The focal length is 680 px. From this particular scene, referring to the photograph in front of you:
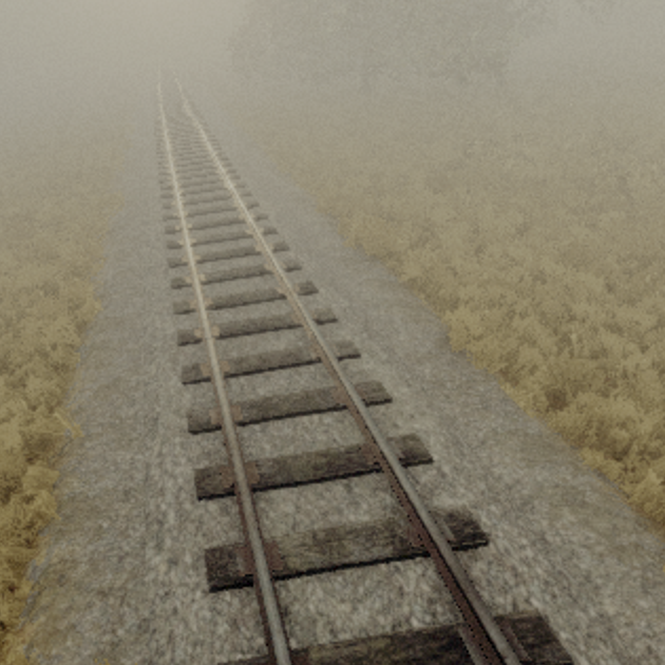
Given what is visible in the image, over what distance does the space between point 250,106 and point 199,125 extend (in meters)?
7.37

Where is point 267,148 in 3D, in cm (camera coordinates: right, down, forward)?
(-256, -695, 2501)

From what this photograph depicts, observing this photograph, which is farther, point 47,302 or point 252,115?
point 252,115

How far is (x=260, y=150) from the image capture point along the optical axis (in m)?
25.8

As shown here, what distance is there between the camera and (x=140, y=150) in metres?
27.2

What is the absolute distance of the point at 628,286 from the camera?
11.8 m

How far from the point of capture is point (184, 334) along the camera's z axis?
10.4 meters

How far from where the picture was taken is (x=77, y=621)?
5804mm

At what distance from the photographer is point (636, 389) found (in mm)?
9257

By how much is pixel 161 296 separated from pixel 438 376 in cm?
535

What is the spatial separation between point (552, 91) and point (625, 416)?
24.6 meters

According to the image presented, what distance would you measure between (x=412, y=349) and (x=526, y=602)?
4.65 meters

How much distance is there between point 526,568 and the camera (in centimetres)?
623

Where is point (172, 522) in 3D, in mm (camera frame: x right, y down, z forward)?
(-1644, 1898, 6735)

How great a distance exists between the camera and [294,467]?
7375 millimetres

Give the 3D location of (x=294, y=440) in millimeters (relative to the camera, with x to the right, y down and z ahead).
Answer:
(-495, 1216, 7914)

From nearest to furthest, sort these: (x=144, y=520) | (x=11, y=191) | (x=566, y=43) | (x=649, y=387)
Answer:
(x=144, y=520) → (x=649, y=387) → (x=11, y=191) → (x=566, y=43)

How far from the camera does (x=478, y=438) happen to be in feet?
26.8

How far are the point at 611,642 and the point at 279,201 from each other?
14.0m

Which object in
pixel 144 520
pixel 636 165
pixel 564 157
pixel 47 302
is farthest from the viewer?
pixel 564 157

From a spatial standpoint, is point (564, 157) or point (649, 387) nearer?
point (649, 387)

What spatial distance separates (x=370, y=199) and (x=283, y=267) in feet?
17.5

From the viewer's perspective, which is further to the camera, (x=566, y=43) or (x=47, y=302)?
(x=566, y=43)
